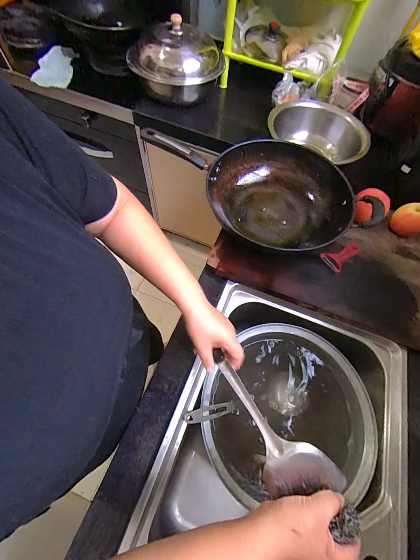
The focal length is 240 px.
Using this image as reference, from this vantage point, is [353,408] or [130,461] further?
[353,408]

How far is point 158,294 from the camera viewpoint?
1404mm

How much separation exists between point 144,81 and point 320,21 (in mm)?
666

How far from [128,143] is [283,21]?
743 millimetres

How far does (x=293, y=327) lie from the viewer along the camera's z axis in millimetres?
572

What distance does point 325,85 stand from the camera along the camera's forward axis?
83.0 centimetres

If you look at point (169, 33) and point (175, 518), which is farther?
point (169, 33)

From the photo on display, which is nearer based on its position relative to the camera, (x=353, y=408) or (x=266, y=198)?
(x=353, y=408)

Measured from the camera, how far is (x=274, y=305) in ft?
1.897

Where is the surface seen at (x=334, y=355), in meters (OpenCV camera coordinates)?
(0.290, 0.175, 0.557)

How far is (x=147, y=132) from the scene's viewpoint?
58.9cm

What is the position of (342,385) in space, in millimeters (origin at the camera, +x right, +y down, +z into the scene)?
(308, 247, 559)

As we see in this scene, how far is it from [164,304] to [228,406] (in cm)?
99.1

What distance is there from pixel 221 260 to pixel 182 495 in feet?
1.437

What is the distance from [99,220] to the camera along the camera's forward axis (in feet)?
1.113

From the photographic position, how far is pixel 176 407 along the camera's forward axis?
45.5 cm

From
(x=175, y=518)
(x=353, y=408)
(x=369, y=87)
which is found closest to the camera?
(x=175, y=518)

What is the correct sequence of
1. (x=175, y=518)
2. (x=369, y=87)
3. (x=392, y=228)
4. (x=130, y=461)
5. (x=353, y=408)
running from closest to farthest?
(x=175, y=518) → (x=130, y=461) → (x=353, y=408) → (x=392, y=228) → (x=369, y=87)

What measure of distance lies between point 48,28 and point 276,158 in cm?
129.4

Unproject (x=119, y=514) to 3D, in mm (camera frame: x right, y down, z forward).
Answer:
(-136, 353, 360)

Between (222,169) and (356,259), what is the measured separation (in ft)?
1.361

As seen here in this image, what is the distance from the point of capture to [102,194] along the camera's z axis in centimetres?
32.7

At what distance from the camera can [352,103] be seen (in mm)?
807
